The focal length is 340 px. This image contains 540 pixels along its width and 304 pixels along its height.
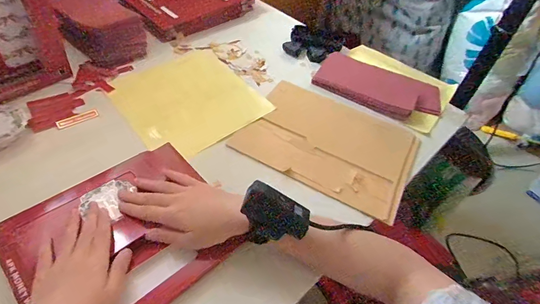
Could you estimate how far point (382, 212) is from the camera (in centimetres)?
46.0

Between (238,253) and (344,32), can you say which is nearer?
(238,253)

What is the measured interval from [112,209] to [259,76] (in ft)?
1.164

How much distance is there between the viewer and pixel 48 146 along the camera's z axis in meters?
0.480

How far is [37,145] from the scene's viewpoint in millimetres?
476

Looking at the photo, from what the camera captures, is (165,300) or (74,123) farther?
(74,123)

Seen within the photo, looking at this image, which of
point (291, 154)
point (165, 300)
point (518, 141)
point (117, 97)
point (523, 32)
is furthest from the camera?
point (518, 141)

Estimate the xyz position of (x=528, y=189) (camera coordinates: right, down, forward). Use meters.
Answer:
(0.883, 0.126, 1.200)

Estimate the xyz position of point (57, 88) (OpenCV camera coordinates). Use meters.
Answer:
(-0.352, -0.105, 0.550)

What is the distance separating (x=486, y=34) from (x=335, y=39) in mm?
816

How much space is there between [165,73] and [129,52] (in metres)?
0.082

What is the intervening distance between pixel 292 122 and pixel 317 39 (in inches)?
9.85

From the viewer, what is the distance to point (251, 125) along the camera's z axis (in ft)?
1.793

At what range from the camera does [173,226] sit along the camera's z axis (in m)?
0.394

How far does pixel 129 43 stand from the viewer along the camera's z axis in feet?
2.055

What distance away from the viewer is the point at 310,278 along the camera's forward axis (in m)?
0.398

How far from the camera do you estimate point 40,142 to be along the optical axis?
0.478 meters

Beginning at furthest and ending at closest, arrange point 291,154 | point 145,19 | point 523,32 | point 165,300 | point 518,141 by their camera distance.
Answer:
point 518,141, point 523,32, point 145,19, point 291,154, point 165,300

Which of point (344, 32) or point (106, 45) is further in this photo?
point (344, 32)

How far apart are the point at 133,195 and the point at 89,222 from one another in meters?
0.057

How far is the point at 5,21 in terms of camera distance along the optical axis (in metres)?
0.495

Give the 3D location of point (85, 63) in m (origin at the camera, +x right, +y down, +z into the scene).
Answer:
(-0.331, -0.157, 0.593)

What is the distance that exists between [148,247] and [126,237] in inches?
1.10
